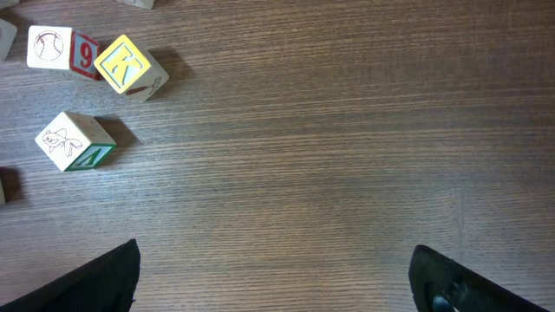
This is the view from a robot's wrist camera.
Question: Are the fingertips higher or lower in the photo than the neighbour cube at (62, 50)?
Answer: Lower.

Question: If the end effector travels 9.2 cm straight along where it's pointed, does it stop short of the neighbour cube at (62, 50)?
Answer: Yes.

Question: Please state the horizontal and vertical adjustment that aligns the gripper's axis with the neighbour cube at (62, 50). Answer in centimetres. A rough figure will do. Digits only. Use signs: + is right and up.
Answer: (-15, 6)

